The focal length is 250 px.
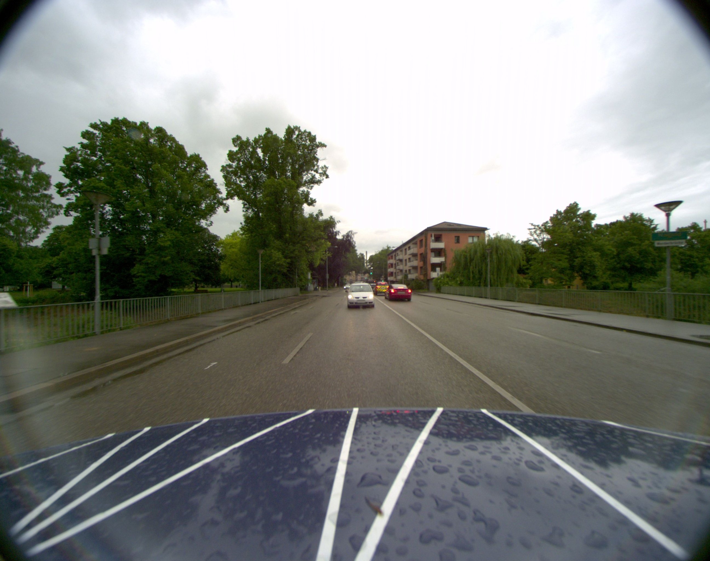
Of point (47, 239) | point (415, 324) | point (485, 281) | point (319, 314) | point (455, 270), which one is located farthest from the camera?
point (47, 239)

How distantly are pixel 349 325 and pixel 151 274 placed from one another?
26.8 m

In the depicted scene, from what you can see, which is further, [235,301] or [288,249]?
[288,249]

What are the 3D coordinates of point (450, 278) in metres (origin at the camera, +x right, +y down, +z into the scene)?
(13.00, -0.58, 34.51)

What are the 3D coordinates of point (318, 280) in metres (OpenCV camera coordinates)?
(-7.46, -0.51, 49.33)

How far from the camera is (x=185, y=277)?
28756 millimetres

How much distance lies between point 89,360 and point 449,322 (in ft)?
35.0

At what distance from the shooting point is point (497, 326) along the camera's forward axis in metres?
9.26

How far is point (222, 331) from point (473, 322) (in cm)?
949

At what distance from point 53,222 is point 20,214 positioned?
359cm

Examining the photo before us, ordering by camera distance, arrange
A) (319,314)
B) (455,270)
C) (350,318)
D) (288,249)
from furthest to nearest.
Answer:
(455,270)
(288,249)
(319,314)
(350,318)

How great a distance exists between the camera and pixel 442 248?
47.3 m

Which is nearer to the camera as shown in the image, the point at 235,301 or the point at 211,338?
the point at 211,338

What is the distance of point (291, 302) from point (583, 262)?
39790 mm

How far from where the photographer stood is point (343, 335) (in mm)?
7925

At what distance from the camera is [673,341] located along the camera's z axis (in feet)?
21.6

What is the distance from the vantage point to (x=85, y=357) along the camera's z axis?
5698mm

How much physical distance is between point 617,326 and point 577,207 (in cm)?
3925

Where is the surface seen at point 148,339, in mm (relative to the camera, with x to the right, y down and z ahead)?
(-6253, 1685, 7509)

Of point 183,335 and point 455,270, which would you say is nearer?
point 183,335

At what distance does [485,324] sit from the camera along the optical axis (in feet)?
31.5

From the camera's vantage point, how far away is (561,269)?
36662 mm

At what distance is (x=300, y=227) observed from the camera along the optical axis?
29307 millimetres
